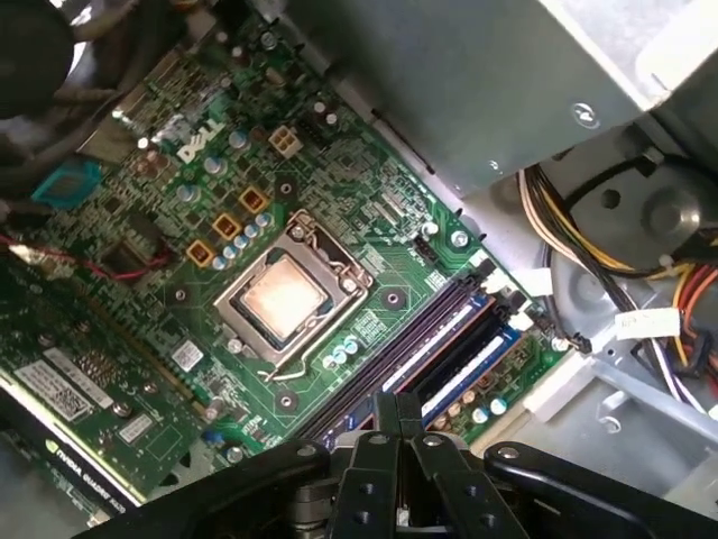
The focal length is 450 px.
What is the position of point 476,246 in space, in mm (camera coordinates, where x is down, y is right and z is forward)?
(-14, 57, 218)

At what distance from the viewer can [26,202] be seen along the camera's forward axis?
201 millimetres

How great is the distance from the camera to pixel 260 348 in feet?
0.717

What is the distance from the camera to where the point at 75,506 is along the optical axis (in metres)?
0.230

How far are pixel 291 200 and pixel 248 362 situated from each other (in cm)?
8.4

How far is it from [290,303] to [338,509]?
14.1 cm

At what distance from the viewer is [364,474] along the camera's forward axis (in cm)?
9.4

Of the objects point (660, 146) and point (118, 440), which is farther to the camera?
point (660, 146)

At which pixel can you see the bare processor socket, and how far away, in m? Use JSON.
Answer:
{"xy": [282, 297], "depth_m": 0.216}

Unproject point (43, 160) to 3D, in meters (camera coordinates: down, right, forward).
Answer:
(-0.042, -0.116, 0.161)

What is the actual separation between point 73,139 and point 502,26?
158 millimetres

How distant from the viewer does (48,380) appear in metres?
0.162

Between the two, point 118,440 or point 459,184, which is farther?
point 459,184

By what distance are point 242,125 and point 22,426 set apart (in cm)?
15.3

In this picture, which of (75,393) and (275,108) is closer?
(75,393)

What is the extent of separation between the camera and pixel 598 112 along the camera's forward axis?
8.4 centimetres

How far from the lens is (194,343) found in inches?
8.80

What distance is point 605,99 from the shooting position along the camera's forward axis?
3.12 inches
